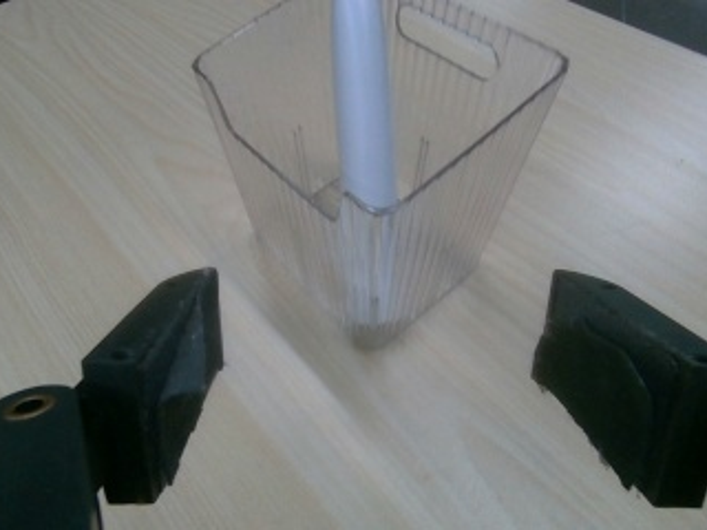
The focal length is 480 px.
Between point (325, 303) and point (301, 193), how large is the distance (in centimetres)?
7.5

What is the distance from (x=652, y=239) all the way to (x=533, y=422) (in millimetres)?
131

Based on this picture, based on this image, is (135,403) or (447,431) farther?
(447,431)

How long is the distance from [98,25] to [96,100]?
104 millimetres

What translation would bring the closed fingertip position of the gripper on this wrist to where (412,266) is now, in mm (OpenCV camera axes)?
(17, -6, 68)

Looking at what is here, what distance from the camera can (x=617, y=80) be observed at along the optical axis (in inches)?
13.60

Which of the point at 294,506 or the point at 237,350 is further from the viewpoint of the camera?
the point at 237,350

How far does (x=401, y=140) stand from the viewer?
250mm

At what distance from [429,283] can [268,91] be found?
11.3 centimetres

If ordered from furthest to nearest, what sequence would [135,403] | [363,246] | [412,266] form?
[412,266]
[363,246]
[135,403]

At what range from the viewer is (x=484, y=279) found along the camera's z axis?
0.828 feet

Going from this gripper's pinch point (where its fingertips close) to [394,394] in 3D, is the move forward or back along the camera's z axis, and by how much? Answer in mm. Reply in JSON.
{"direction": "forward", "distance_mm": 105}

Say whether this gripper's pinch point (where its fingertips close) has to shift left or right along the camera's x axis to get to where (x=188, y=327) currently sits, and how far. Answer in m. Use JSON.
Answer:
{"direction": "left", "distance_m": 0.033}

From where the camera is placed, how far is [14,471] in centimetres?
5.1

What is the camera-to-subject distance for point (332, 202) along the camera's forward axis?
0.925ft

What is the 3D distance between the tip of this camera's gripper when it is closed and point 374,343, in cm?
11.5

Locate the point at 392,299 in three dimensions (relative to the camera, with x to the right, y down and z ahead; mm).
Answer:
(15, 14, 192)

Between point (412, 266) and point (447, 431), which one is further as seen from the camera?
point (447, 431)

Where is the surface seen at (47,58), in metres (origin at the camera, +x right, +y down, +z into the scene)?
(-0.241, -0.163, 0.367)

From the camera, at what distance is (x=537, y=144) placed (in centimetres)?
30.8

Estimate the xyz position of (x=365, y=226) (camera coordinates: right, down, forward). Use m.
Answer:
(0.004, -0.012, 0.147)

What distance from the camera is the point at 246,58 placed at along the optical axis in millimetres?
198

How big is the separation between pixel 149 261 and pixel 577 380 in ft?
0.754

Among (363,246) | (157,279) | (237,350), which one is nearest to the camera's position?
(363,246)

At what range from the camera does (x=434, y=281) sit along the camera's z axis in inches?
8.54

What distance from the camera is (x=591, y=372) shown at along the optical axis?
0.085 m

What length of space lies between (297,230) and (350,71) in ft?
0.221
